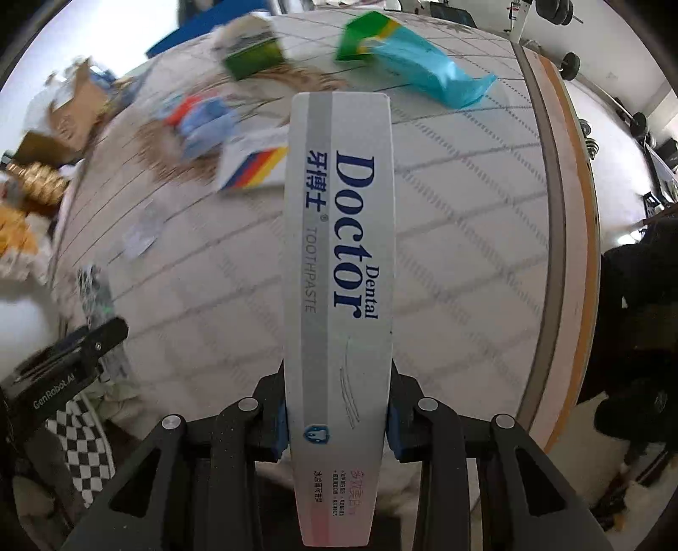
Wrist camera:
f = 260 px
Quick sanity check: the spot at (354, 269) more than 15 centimeters out from the camera?
Answer:
no
Which is farther out, the spot at (448, 196) or the spot at (134, 304)?
Answer:
spot at (134, 304)
what is the distance from camera to the spot at (496, 212) minus the distance to the spot at (360, 304)
(Unit: cm) No need to be exact. Number only.
Answer:
9
I want the one farther from the camera, the spot at (308, 113) or the spot at (526, 234).
Answer:
spot at (526, 234)
